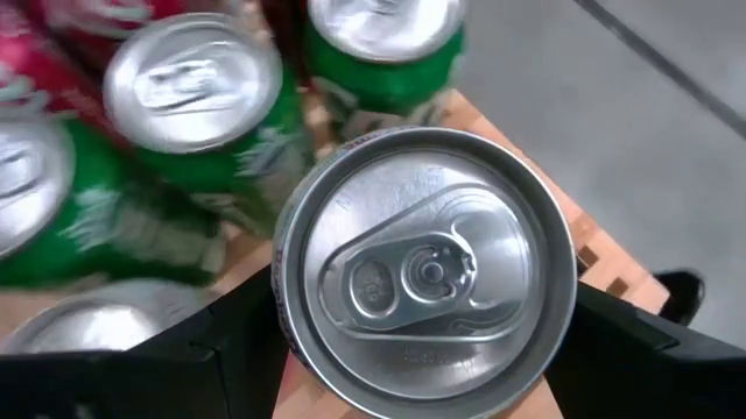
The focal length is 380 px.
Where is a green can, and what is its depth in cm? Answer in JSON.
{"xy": [385, 47], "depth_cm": 13.4}
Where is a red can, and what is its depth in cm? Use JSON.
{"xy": [44, 86], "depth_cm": 14.9}
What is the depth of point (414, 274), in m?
0.07
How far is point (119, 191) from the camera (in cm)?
13.3
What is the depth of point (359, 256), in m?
0.07
